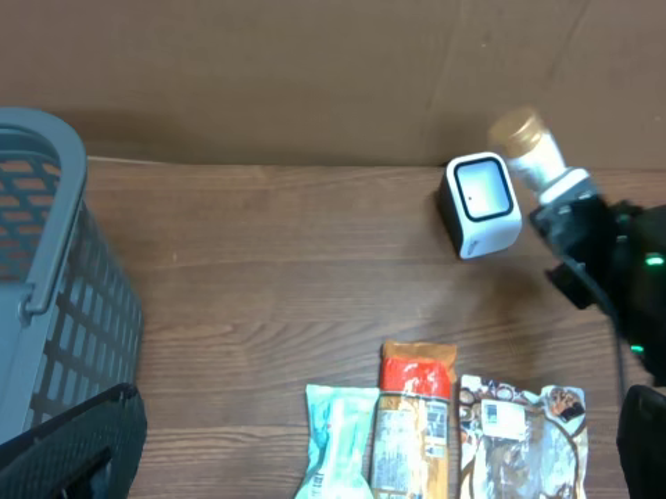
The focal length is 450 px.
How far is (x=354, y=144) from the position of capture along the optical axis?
67.9 centimetres

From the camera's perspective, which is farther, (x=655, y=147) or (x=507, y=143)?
(x=655, y=147)

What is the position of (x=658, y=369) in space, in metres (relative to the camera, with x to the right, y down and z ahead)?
(0.238, 0.088, 0.305)

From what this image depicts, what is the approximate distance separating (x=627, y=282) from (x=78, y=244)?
44.1 cm

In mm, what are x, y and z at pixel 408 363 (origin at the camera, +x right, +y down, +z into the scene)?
(90, 136, 528)

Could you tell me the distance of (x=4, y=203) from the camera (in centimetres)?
45.0

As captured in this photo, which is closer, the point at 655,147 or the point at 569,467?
the point at 569,467

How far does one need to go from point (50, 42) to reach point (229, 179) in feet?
0.85

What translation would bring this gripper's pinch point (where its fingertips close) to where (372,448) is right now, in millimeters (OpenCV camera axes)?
(35, 185, 396)

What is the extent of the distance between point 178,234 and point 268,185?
0.480 feet

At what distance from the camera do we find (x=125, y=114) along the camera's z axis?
0.64m

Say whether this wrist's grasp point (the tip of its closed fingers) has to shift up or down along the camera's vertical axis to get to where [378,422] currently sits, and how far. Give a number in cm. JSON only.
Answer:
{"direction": "down", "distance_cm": 15.9}

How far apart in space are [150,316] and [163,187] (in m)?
0.20

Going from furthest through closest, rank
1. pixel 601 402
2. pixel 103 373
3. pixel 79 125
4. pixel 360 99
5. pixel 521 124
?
1. pixel 79 125
2. pixel 360 99
3. pixel 103 373
4. pixel 521 124
5. pixel 601 402

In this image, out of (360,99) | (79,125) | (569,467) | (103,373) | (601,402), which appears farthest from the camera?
(79,125)

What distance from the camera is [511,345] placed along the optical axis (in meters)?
0.57

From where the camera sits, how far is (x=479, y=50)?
528 millimetres

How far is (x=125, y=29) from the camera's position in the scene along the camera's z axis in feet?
1.73

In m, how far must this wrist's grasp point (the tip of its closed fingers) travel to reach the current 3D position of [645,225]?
0.31

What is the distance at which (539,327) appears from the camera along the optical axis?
583mm

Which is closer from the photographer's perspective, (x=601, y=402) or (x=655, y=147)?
(x=601, y=402)

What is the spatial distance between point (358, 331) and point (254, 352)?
13.2 cm

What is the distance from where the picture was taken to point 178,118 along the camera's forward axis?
0.65 meters

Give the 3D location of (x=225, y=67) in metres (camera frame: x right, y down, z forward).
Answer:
(-0.130, -0.223, 0.564)

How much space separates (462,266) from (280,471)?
350mm

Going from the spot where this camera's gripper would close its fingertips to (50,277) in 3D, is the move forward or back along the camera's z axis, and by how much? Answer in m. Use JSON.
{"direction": "forward", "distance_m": 0.228}

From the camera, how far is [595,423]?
0.08 meters
